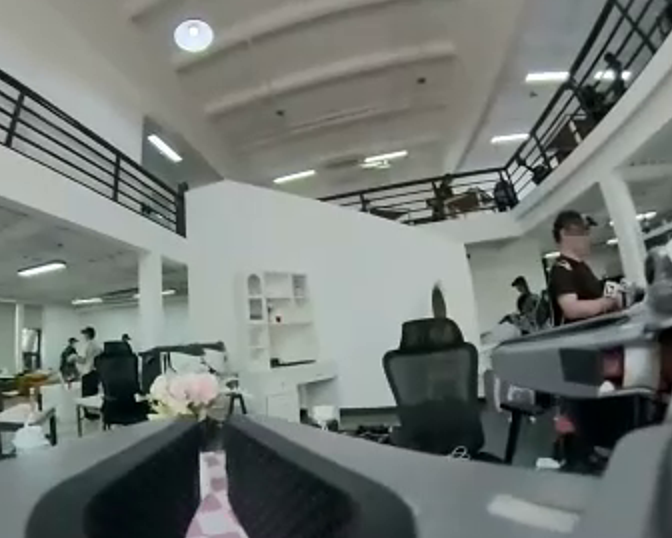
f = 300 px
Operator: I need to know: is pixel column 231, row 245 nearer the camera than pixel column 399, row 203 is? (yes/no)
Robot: Yes
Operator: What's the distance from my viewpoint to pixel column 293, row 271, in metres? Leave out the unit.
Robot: 4.11
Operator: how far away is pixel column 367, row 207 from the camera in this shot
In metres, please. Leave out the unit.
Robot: 6.24
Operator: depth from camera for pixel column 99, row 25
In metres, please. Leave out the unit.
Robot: 2.63
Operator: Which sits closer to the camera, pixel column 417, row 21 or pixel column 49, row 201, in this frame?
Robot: pixel column 49, row 201
